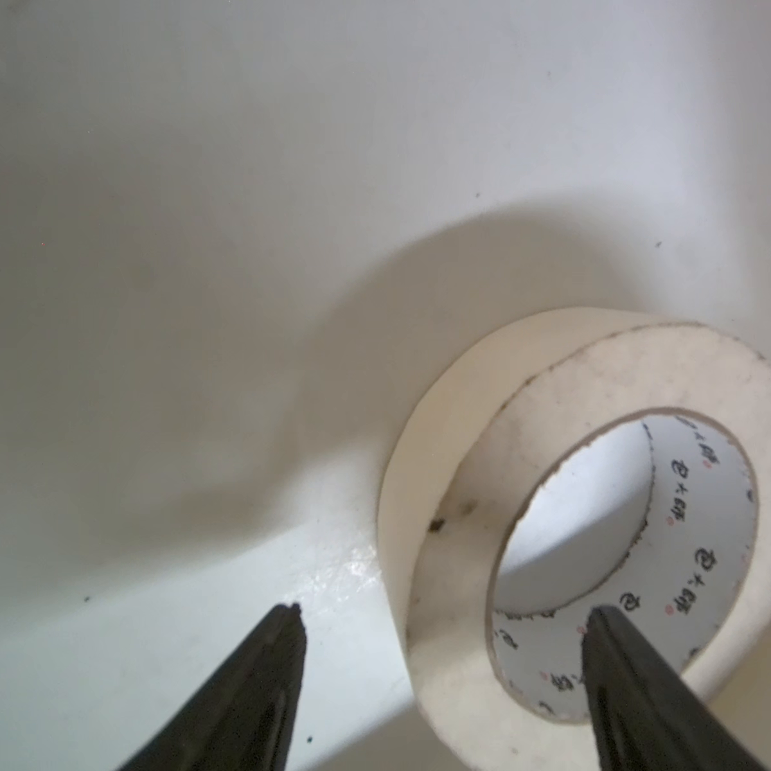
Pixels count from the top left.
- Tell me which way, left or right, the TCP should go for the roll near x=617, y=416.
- Should be right.
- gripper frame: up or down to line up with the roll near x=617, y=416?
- You'd move up.
